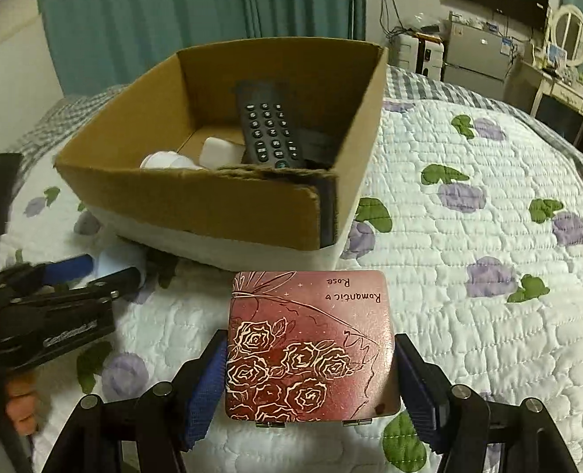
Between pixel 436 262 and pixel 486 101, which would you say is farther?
pixel 486 101

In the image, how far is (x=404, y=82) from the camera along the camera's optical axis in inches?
13.41

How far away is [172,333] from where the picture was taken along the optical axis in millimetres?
172

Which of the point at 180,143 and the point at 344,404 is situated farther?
the point at 180,143

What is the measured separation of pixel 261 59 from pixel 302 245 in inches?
8.24

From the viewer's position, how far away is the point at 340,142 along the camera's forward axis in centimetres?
21.8

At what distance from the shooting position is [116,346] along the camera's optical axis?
165 mm

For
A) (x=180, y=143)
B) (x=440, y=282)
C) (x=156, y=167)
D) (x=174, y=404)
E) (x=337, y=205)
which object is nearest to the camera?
(x=174, y=404)

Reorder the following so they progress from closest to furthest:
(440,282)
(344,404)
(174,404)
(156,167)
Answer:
(174,404) → (344,404) → (440,282) → (156,167)

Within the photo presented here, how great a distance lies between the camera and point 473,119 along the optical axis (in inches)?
10.15

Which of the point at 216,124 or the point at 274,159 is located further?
the point at 216,124

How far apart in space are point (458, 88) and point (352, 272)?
1.462ft

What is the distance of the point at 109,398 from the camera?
13.6 cm

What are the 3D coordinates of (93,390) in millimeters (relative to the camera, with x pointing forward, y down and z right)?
(139, 108, -152)

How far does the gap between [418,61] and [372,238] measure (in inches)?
63.80

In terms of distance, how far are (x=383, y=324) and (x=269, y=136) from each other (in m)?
0.152

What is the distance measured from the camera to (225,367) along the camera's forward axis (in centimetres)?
9.7

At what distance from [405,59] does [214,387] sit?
69.07 inches

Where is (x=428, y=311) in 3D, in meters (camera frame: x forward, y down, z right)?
(0.156, 0.048, 0.088)

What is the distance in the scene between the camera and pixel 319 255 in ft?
0.452

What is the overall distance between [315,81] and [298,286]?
0.210 metres

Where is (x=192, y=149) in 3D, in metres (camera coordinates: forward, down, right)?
(0.294, -0.103, -0.116)

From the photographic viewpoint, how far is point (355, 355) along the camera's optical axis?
0.315 feet
